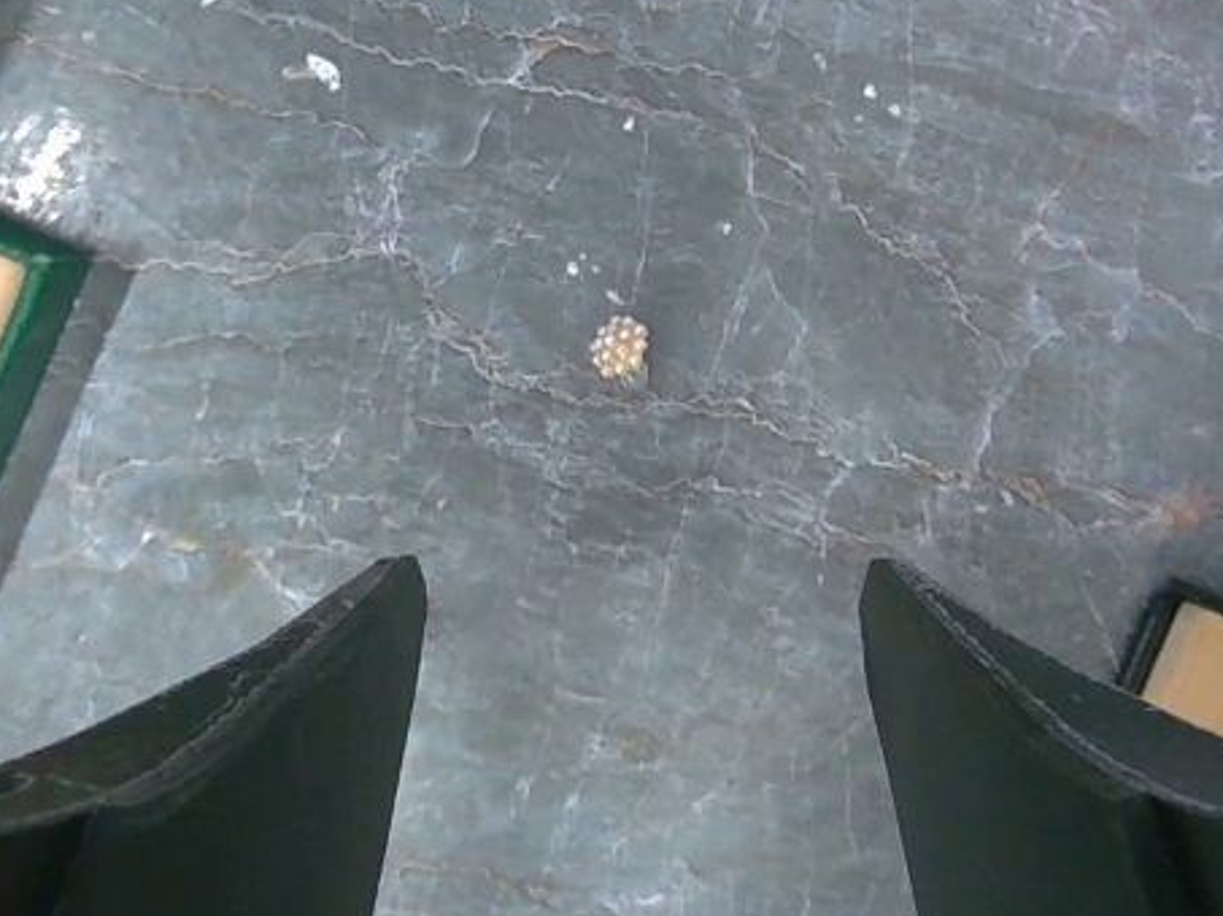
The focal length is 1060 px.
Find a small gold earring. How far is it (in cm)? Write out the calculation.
Location: (622, 347)
Endpoints: (616, 378), (622, 314)
Apparent size = √((622 − 616)² + (378 − 314)²) = 64 px
Physical size ≈ 1.4 cm
Distance from the camera = focal length × physical size ÷ apparent size = 1060 × 1.4 ÷ 64 = 23.2 cm
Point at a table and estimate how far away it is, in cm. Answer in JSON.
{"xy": [1011, 193], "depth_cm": 24.6}
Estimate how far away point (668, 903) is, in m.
0.26
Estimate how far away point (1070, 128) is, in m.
0.25
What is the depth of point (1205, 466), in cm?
27.0
